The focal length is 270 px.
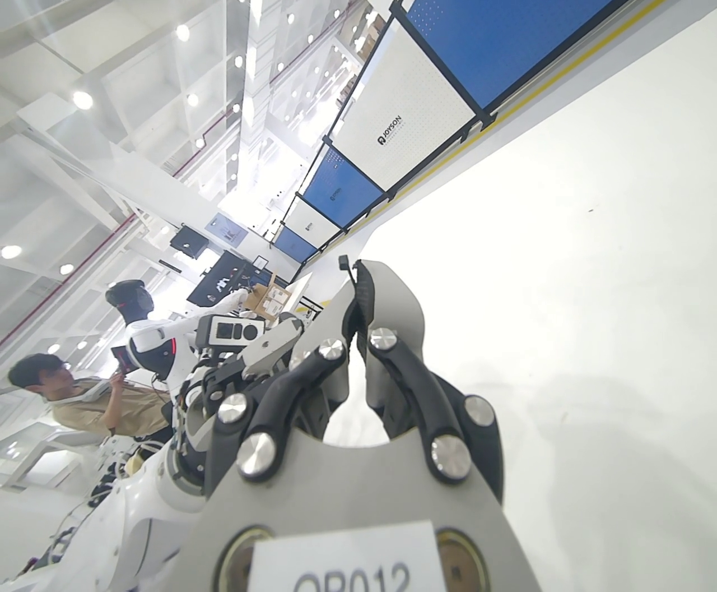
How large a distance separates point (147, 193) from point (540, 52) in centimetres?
568.9

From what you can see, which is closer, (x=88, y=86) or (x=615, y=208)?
(x=615, y=208)

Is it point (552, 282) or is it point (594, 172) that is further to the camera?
point (594, 172)

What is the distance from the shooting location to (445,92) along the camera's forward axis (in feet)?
6.709

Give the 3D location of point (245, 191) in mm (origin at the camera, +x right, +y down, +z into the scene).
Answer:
(-2722, -2115, 5817)

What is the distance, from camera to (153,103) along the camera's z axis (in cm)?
439.4

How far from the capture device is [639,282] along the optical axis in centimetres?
16.7

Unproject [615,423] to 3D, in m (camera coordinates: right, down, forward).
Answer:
(0.139, 0.078, 0.139)

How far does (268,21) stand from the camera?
182.74 inches

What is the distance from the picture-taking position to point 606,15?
1.414m

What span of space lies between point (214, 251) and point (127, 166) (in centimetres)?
191.0

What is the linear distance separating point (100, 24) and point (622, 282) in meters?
5.900

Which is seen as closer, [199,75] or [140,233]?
[199,75]

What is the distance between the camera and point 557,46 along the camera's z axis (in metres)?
1.599

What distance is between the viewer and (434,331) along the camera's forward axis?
0.987 ft

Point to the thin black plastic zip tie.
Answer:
(348, 269)

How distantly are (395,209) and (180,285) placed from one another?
511.0 centimetres

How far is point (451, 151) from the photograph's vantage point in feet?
7.851
